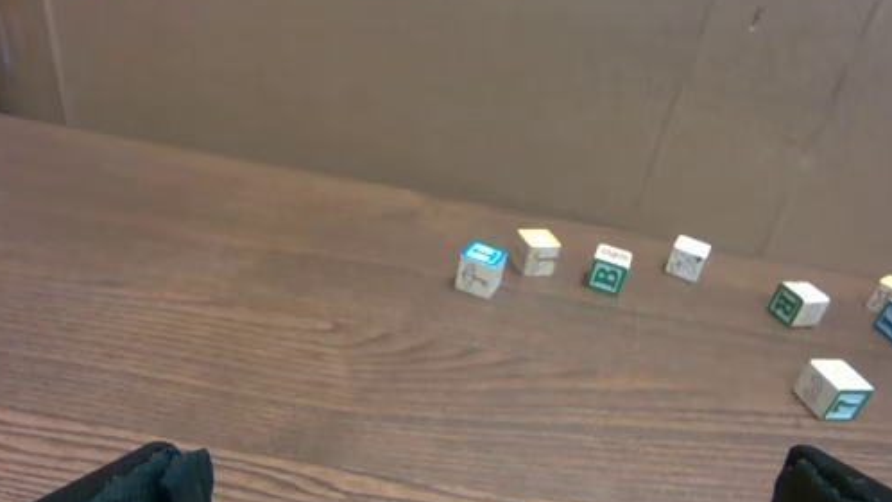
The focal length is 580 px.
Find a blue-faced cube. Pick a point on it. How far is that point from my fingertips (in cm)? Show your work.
Where the fingertips would meet: at (463, 478), depth ≈ 9.5 cm
Blue-faced cube: at (831, 388), depth ≈ 39.2 cm
Ahead = object depth − fingertip depth = 39.2 − 9.5 = 29.7 cm
Right of the fingertips ≈ 24.7 cm
Down from the fingertips ≈ 4.5 cm
Distance = √(ahead² + right² + down²) = √(29.7² + 24.7² + 4.5²) = 38.9 cm
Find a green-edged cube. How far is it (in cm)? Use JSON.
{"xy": [613, 259], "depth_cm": 49.5}
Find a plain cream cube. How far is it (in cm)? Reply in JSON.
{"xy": [692, 251], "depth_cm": 54.2}
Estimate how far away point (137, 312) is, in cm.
37.6
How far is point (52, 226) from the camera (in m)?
0.448
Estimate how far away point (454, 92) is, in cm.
58.8
